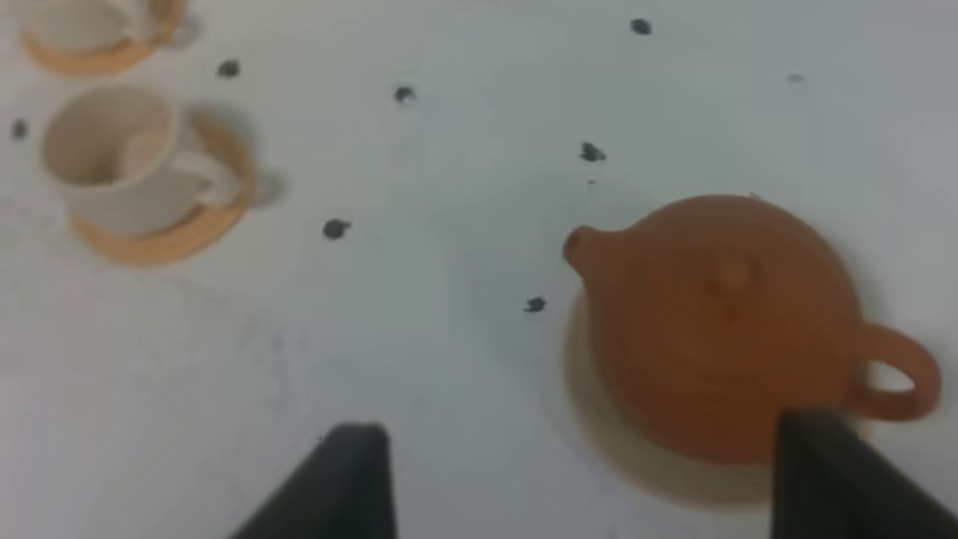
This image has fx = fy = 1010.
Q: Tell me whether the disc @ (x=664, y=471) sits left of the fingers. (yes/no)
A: no
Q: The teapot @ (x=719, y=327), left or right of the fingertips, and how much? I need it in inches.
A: 2.0 inches to the right, approximately.
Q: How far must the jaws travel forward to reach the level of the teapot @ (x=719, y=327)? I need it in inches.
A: The teapot @ (x=719, y=327) is 6.3 inches ahead.
